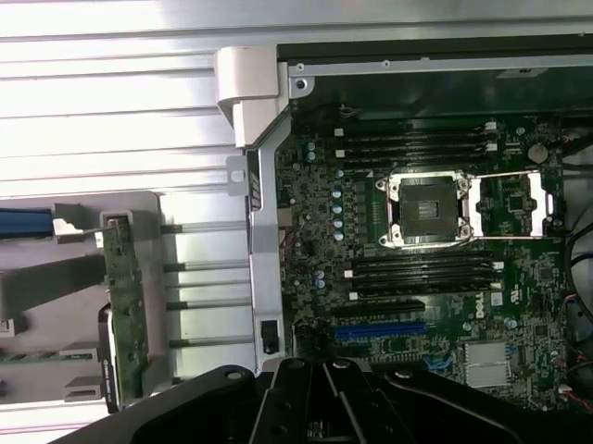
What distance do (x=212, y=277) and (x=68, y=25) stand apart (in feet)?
0.969

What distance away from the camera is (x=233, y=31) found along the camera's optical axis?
14.50 inches

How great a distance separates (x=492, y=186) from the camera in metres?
0.363

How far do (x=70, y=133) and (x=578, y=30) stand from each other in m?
0.529

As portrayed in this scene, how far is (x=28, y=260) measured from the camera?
364 mm

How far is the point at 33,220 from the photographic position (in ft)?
1.007

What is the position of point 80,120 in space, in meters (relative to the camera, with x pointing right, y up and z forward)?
(-0.220, 0.108, 0.369)

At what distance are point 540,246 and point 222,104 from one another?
1.122ft

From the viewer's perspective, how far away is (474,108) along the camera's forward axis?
0.334m

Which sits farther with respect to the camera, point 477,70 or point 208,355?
point 208,355

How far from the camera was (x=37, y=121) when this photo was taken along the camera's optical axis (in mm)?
368

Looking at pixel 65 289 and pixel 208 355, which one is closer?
pixel 65 289

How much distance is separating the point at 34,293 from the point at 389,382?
26.8cm

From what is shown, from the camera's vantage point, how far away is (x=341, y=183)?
14.12 inches

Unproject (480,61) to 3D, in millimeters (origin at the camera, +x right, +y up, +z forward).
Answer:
(108, 97, 212)

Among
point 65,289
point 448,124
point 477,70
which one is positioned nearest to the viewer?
point 477,70

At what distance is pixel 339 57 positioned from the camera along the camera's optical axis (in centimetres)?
20.8
